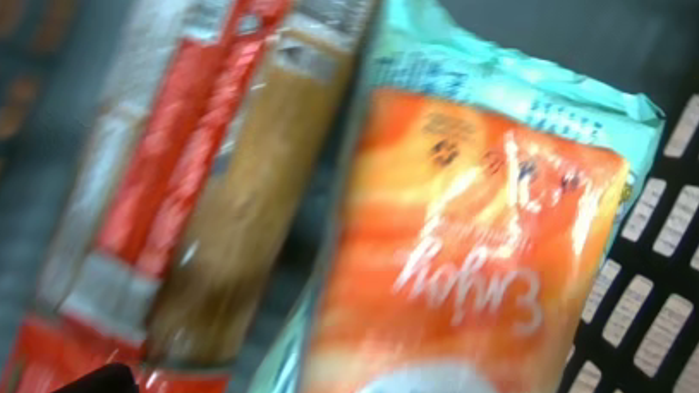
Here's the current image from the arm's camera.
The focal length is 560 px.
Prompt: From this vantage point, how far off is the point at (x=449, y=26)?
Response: 136 millimeters or so.

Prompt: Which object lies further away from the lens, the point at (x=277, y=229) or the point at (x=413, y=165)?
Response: The point at (x=277, y=229) is more distant.

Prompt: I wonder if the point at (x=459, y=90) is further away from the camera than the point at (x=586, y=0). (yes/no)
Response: no

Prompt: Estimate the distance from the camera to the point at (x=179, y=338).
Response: That's 218 millimeters.

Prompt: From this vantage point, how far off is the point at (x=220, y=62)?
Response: Roughly 203 millimeters from the viewpoint.

